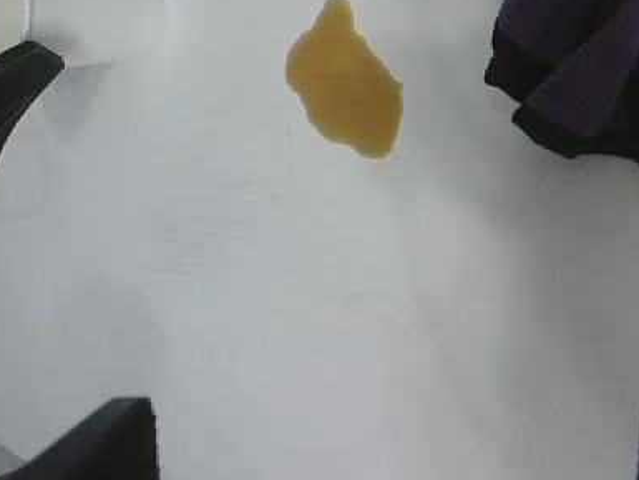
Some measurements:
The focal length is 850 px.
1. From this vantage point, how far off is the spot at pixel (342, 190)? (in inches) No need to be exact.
It's roughly 15 inches from the lens.
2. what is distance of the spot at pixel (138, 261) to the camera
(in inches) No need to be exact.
19 inches, roughly.
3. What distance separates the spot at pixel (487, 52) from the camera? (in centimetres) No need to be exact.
Close to 31 centimetres.
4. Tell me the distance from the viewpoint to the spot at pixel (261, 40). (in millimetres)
Roughly 398 millimetres from the viewpoint.
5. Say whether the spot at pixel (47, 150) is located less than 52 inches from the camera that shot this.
yes
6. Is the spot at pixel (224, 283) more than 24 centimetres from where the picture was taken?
yes
